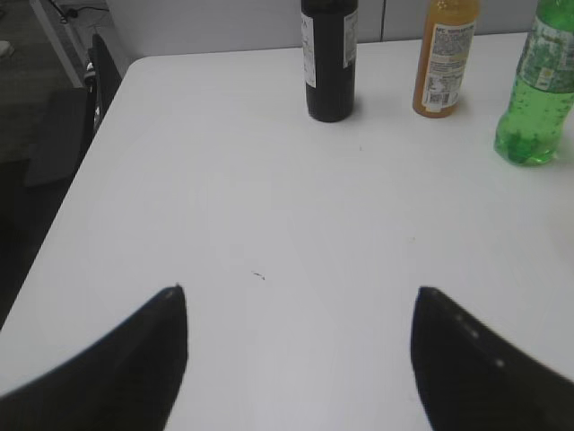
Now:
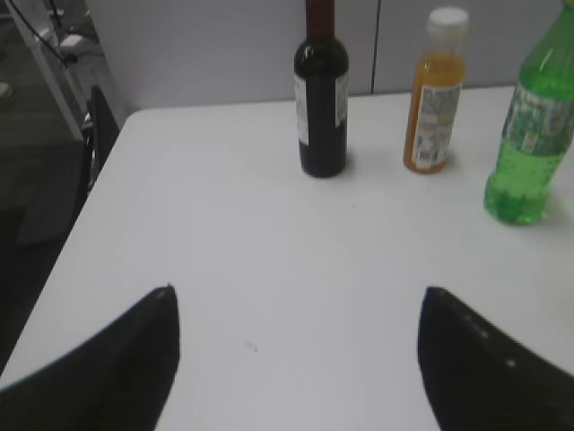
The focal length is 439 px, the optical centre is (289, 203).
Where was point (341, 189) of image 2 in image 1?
[348, 135]
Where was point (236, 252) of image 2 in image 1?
[243, 196]
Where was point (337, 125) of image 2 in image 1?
[345, 66]
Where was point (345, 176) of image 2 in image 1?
[354, 120]
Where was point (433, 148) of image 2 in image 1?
[444, 90]
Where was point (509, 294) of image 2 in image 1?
[517, 233]
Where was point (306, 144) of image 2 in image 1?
[313, 87]
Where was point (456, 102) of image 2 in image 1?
[468, 42]
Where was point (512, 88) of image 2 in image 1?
[527, 32]
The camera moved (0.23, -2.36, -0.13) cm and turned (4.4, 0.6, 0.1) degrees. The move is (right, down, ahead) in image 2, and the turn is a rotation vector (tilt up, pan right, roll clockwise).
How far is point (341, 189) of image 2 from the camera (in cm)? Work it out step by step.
In image 1: (348, 135)
Lens distortion: small
With the camera's turn undone = (348, 135) rotated by (-4.4, -0.6, -0.1) degrees = (343, 169)
Shift in y = 169 − 189 = -20 px
Pixels from centre = 169 − 203 = -34 px
Depth = (focal length × move down − pixels from centre × move ahead) ÷ shift = (439 × (-2.36) − (-34) × (-0.13)) ÷ (-20) = (-1036.04 − 4.42) ÷ (-20) = -1040.46 ÷ (-20) = 52.0 cm
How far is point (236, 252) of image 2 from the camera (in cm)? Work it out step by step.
In image 1: (243, 196)
Lens distortion: small
With the camera's turn undone = (243, 196) rotated by (-4.4, -0.6, -0.1) degrees = (238, 230)
Shift in y = 230 − 252 = -22 px
Pixels from centre = 230 − 203 = 27 px
Depth = (focal length × move down − pixels from centre × move ahead) ÷ shift = (439 × (-2.36) − 27 × (-0.13)) ÷ (-22) = (-1036.04 − (-3.51)) ÷ (-22) = -1032.53 ÷ (-22) = 46.9 cm
